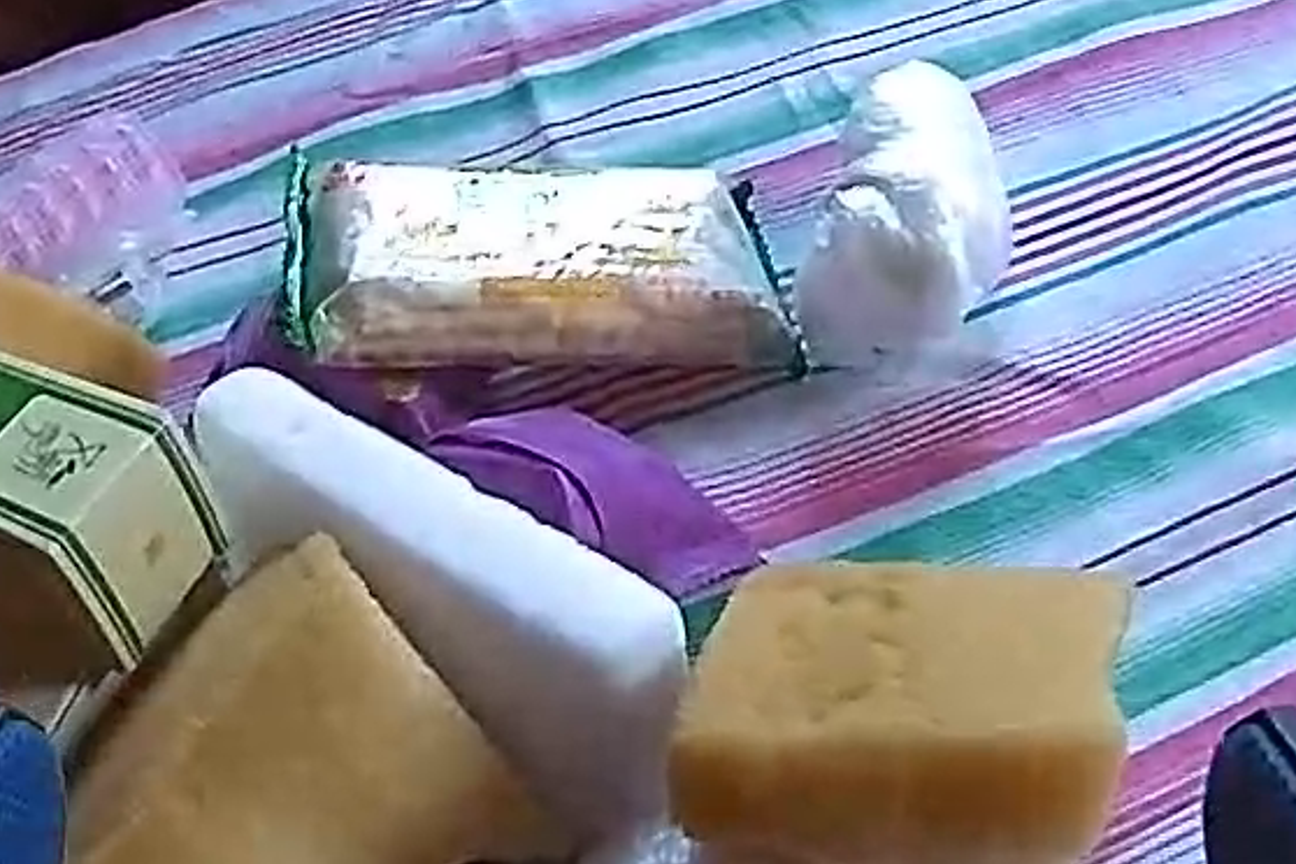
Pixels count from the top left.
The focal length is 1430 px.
(1) Given a 3 centimeters finger opening, is the white wad too wide?
Solution: yes
(2) With the camera as the reference point, is the white wad closer or farther than the sponge?
Solution: farther
(3) which way must the white wad travel sideways to end up centred in the photo?
Solution: left
(4) To get to the white bar in this view, which way must the white wad slide, left or right?
Solution: left
(5) The sponge stays where it is. Does the white bar need to be moved left or right to reach it?
Solution: right
(6) The white bar stays where it is. Does the sponge need to move up or down in the image to get there?
Solution: up
